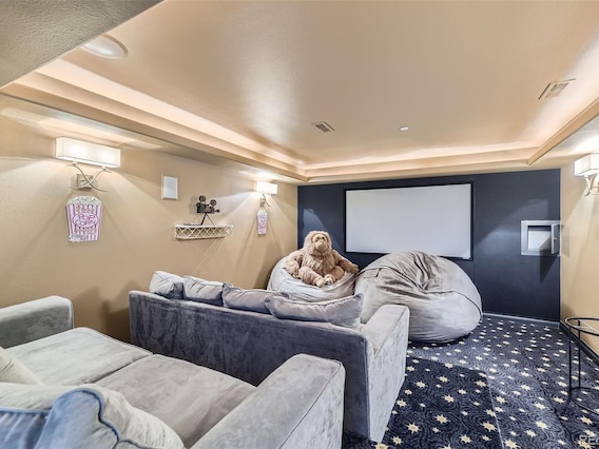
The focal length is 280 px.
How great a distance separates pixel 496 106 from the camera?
245 centimetres

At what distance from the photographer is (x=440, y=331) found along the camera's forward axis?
3010 millimetres

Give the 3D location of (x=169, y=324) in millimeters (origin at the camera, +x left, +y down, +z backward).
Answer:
(1048, 806, -2284)

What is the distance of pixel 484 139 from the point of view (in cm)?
342

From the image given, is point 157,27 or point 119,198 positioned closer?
point 157,27

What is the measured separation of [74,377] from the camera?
1.56 metres

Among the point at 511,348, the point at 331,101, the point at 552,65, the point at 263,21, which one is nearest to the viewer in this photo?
the point at 263,21

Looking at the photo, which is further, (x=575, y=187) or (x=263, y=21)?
(x=575, y=187)

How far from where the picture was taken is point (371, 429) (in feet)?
5.29

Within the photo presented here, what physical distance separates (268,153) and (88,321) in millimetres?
2945

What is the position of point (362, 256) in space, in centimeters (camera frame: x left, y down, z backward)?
(-117, 59, -509)

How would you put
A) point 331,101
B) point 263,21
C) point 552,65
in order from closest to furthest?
point 263,21
point 552,65
point 331,101

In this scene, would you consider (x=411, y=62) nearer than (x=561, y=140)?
Yes

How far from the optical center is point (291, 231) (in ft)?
18.3

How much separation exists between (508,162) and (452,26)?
2876mm

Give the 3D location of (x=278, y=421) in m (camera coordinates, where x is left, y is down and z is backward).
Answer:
(0.07, 0.69, -0.97)

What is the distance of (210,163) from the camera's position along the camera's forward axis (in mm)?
3611

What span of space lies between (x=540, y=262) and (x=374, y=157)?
277 centimetres

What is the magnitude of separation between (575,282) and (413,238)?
2.02 meters

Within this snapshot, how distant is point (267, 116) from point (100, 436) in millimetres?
2702

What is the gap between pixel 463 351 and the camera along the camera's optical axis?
9.39ft

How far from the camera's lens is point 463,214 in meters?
4.24

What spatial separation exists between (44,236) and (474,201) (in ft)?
16.6
